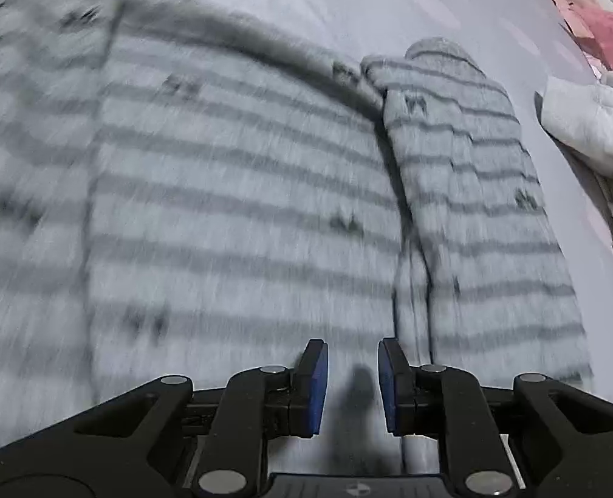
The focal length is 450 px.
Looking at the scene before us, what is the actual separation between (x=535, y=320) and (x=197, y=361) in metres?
0.175

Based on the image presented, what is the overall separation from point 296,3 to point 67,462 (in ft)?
1.046

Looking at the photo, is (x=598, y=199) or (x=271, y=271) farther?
(x=598, y=199)

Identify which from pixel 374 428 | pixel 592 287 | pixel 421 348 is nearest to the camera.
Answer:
pixel 374 428

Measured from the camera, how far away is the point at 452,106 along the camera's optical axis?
0.274 meters

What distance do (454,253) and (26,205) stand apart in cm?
19.3

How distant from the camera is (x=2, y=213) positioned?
0.133 meters

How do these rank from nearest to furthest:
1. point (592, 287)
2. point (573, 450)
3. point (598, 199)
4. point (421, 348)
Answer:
point (573, 450), point (421, 348), point (592, 287), point (598, 199)

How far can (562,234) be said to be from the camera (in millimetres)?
304

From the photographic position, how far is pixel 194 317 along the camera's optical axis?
0.161 metres

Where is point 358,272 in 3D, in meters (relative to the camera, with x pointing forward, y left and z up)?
(0.203, -0.023, -0.011)

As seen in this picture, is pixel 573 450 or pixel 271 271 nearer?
pixel 573 450

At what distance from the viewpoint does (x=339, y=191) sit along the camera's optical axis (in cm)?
22.2

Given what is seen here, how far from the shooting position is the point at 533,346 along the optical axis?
214 millimetres

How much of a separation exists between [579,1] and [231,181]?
0.982 meters

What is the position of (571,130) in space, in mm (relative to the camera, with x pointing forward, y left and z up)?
(367, -249, 113)

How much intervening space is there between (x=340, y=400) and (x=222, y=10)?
207mm

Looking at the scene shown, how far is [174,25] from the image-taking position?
0.718 feet

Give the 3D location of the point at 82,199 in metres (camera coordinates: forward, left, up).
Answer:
(0.154, 0.084, 0.018)

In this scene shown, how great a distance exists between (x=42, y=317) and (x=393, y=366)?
0.360ft

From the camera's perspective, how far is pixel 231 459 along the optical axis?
6.6 centimetres

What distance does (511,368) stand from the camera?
0.204 metres
